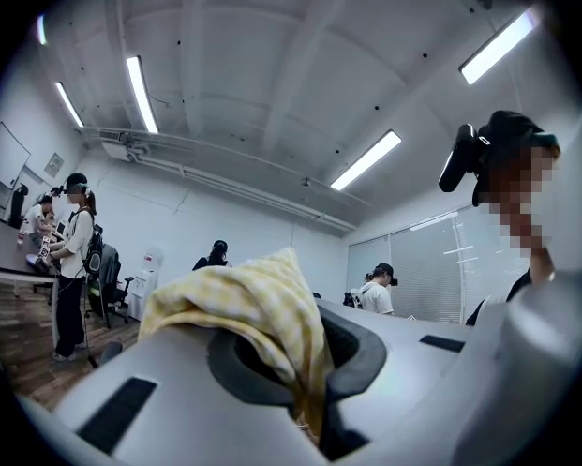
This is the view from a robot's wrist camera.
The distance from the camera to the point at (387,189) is two hundred fifty centimetres.
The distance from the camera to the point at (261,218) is two hundred ninety-five centimetres.
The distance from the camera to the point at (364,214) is three hundred four centimetres.
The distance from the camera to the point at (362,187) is three hundred eight centimetres.
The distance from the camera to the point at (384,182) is two hundred fifty-seven centimetres.
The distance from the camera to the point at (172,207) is two hundred thirty-one centimetres.
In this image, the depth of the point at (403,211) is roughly two hundred eight centimetres.
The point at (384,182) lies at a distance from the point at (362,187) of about fifty-eight centimetres.
